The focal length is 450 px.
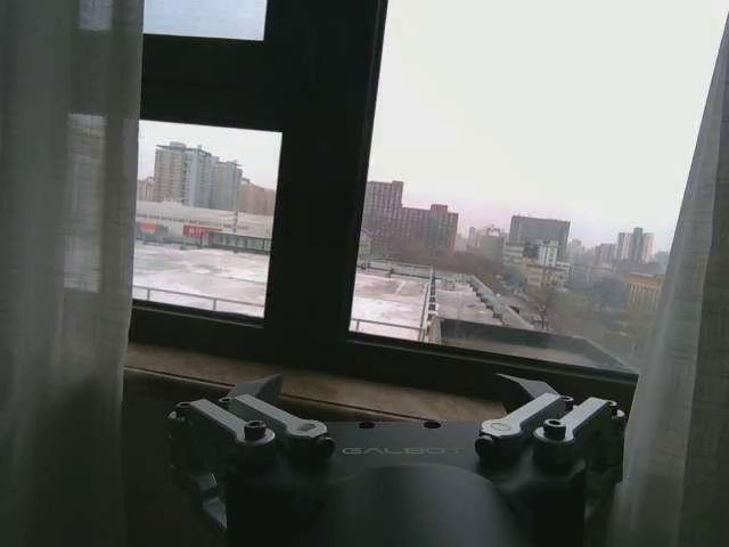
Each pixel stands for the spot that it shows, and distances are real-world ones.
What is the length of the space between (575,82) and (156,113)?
542 millimetres

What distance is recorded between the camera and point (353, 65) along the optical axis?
557 mm

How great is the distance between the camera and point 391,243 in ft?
1.954

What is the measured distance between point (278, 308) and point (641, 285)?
17.80 inches

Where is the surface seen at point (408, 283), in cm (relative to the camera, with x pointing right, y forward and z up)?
(5.7, 60.9, -0.3)

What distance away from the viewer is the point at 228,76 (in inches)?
23.71

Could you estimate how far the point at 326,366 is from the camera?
0.587 m

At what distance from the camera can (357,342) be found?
0.574 metres

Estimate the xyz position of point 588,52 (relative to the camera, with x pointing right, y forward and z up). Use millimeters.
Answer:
(265, 531, 271)

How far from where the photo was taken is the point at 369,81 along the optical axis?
0.558 m

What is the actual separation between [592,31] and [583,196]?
19.6 centimetres

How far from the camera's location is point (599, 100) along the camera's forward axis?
53.0cm

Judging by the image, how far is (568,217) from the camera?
540mm

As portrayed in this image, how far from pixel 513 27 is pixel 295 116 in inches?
11.14
